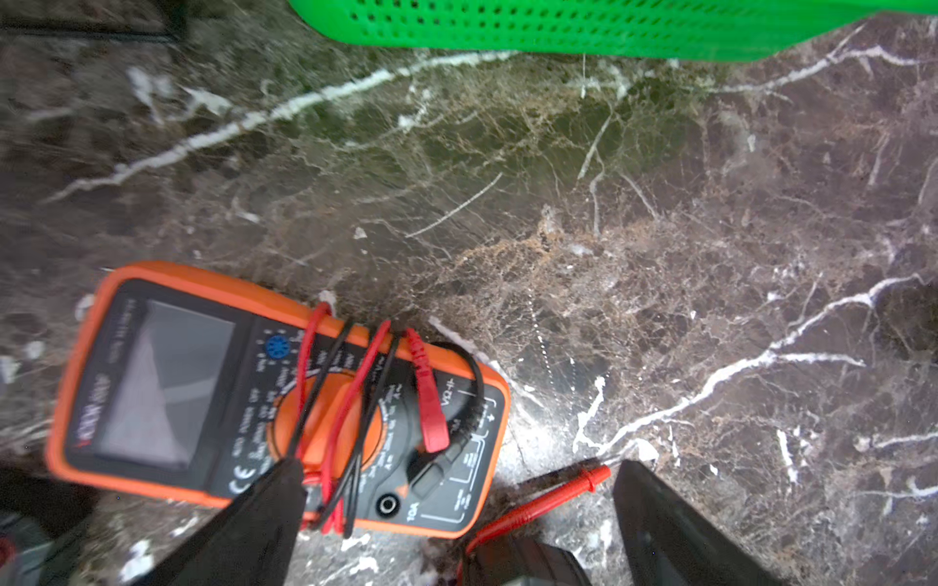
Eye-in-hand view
the orange multimeter at (253, 390) from gripper fingertips (inches):
4
